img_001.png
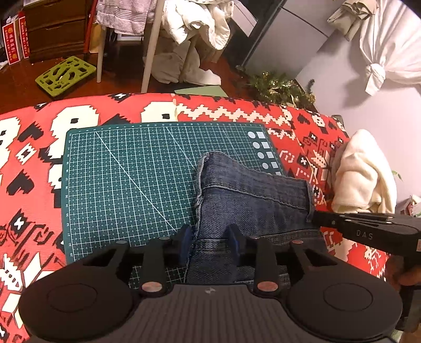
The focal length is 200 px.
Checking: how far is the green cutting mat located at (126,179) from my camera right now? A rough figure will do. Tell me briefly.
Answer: 20 centimetres from the camera.
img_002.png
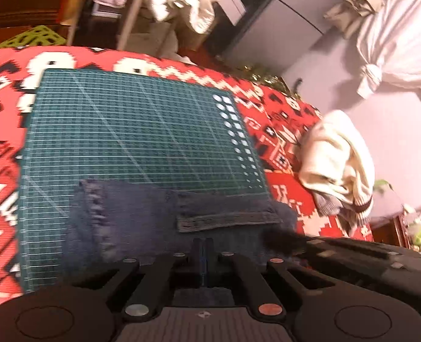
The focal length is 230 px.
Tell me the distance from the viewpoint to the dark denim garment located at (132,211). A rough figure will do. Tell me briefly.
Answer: 17 centimetres.
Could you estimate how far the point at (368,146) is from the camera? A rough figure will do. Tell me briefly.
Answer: Depth: 114 centimetres.
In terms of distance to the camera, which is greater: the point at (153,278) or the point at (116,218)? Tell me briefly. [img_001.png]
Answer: The more distant is the point at (116,218).
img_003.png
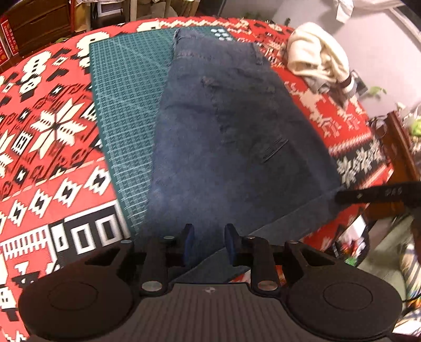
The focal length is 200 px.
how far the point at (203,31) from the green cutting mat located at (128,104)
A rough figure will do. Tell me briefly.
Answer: 26 centimetres
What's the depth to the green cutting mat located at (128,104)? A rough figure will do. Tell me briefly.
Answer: About 24 centimetres.
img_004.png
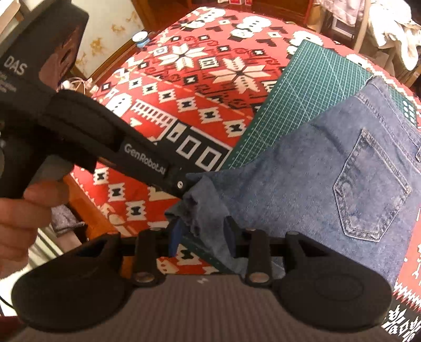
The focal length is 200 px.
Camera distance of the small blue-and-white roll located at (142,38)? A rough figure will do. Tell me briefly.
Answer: 120 centimetres, roughly.
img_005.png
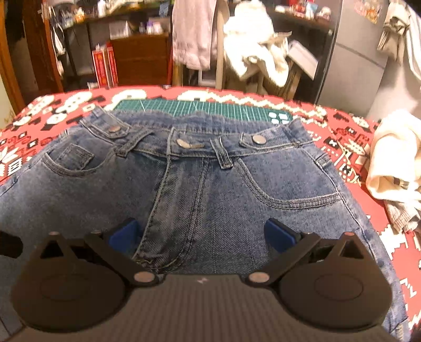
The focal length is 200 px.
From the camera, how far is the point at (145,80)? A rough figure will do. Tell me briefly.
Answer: It's 141 centimetres away.
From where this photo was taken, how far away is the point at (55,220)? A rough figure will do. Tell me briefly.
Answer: 14 centimetres from the camera.
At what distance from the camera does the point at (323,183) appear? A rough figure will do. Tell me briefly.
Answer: Close to 18 centimetres.
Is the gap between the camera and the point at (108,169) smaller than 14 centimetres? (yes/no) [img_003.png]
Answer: No
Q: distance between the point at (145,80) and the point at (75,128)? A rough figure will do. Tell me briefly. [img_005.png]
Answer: About 138 centimetres.
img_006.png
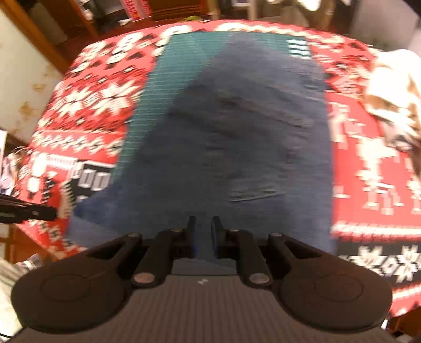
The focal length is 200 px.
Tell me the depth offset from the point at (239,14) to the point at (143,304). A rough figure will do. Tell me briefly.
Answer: Approximately -109 centimetres.
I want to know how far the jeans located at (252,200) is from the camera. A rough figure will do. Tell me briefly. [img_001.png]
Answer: Approximately 20 centimetres.
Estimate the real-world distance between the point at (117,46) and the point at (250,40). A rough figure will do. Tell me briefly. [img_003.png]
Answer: I get 29 centimetres.
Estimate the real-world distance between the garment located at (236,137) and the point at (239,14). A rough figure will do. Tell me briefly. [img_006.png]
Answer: 152 centimetres
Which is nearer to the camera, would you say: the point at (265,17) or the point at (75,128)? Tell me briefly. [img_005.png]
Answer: The point at (75,128), it seems.
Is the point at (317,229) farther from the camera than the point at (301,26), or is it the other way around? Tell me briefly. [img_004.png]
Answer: The point at (301,26) is deeper.
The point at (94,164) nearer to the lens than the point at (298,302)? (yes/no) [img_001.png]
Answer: No
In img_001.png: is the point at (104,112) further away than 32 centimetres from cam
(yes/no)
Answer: No
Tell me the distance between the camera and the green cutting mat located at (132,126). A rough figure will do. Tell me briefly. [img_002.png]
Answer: I'd say 25 centimetres.
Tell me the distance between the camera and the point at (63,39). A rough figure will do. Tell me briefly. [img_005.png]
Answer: That's 106 centimetres.
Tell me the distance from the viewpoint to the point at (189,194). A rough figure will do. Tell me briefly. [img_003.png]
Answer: The depth is 21 centimetres.
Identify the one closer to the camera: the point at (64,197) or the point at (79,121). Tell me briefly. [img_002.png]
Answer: Going with the point at (64,197).
